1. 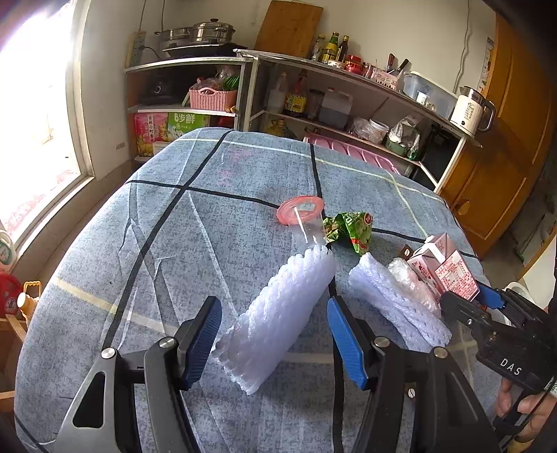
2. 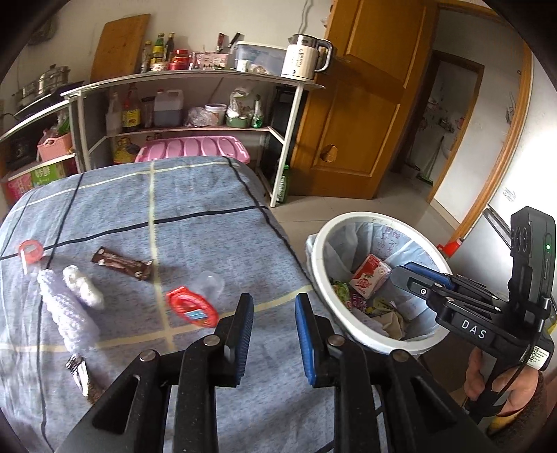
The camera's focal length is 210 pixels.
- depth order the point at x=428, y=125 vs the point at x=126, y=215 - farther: The point at x=428, y=125.
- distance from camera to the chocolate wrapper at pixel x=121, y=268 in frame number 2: 18.9 cm.
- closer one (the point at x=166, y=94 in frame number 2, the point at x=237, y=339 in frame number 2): The point at x=237, y=339 in frame number 2.
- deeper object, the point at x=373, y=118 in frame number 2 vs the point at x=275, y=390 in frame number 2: The point at x=373, y=118 in frame number 2.
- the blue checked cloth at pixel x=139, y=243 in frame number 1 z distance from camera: 16.2 cm.
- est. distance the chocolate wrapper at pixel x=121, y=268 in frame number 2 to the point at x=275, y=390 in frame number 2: 19.7 cm.
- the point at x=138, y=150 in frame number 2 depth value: 98.2 cm.
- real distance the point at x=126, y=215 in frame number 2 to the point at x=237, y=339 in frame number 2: 27.9 cm.
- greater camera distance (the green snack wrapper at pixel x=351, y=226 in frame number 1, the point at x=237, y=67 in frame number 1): The point at x=237, y=67 in frame number 1.
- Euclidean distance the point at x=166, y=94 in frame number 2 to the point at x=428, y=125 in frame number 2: 328.0 cm.
